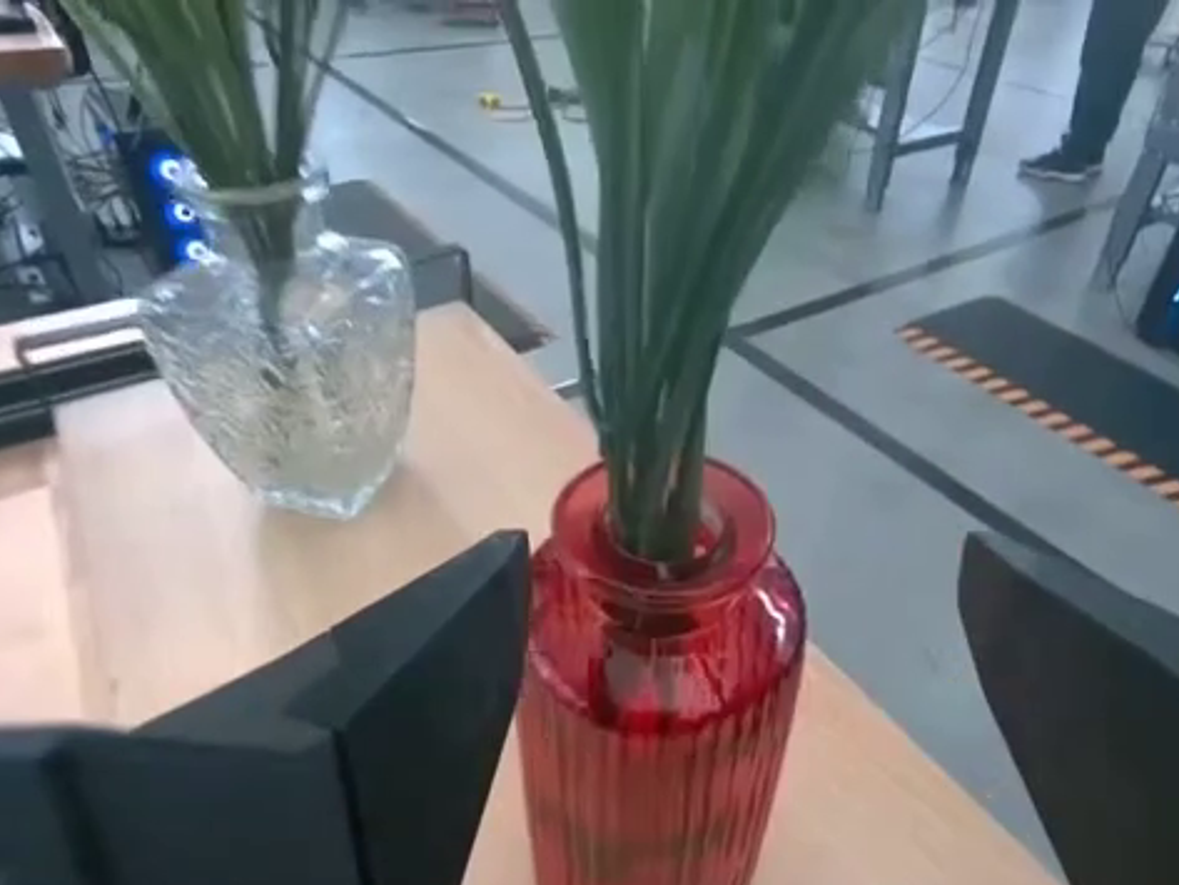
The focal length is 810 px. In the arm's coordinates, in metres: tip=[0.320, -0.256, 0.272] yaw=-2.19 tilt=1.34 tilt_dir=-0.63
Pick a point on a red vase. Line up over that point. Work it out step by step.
Red vase: pixel (656, 686)
Going straight down, the gripper lands at: (724, 725)
Error right in the image ≈ -0.011 m
Error up in the image ≈ 0.003 m
Image right, in the arm's axes = (cos(yaw), sin(yaw)) = (cos(-2.19), sin(-2.19)) = (-0.580, -0.814)
Image up, in the arm's axes = (-sin(yaw), cos(yaw)) = (0.814, -0.580)
Move = error right × image right + error up × image up = -0.011 × (-0.580, -0.814) + 0.003 × (0.814, -0.580) = (0.009, 0.007) m
New position = tip + move = (0.320, -0.256) + (0.009, 0.007) = (0.329, -0.249) m
Length of the move = √(0.009² + 0.007²) = 0.011 m
Lined up to begin with (within 0.02 m)? 0.011 < 0.02, so yes
